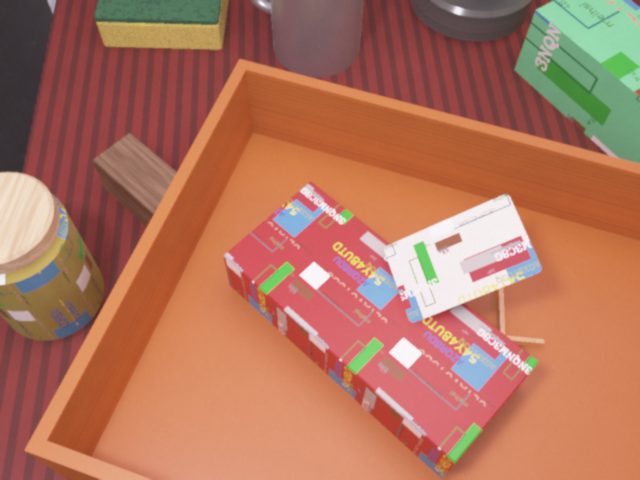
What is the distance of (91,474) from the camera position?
0.357m

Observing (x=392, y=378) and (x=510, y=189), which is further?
(x=510, y=189)

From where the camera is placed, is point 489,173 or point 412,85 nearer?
point 489,173

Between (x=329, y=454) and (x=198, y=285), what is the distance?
151 millimetres

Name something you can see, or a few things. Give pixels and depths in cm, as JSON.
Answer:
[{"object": "box", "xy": [371, 328], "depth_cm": 42.9}, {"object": "card", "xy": [462, 258], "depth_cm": 42.8}]

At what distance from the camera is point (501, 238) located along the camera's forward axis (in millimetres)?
422

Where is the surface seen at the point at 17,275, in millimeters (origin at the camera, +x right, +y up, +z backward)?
(-174, -20, -395)

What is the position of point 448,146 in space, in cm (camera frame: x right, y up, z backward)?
(9.3, 6.8, -49.9)

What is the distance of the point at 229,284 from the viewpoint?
494 mm

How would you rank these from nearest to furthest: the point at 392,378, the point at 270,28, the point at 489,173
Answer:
the point at 392,378
the point at 489,173
the point at 270,28

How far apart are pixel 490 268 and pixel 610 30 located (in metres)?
0.248

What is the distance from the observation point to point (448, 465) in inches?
15.74

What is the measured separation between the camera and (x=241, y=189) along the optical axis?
53.6cm

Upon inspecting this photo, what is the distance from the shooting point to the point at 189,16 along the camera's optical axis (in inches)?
23.08

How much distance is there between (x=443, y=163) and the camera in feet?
1.697

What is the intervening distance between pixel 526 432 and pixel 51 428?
28.7 cm

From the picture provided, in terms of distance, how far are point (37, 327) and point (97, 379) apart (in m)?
0.072

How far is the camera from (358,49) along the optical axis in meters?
0.608
